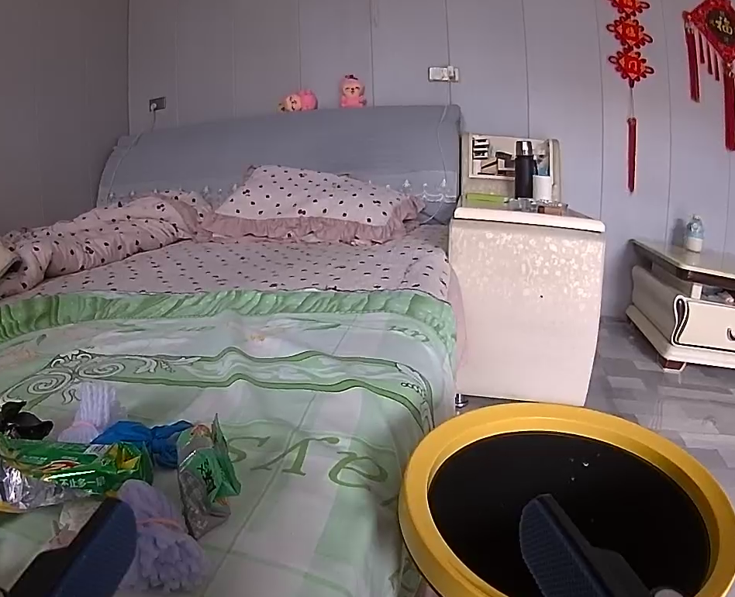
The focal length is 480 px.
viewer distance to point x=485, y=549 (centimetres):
40
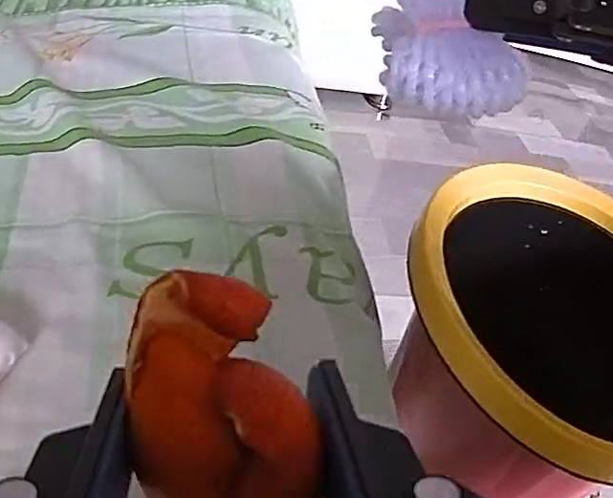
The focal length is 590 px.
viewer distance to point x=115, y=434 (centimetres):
9
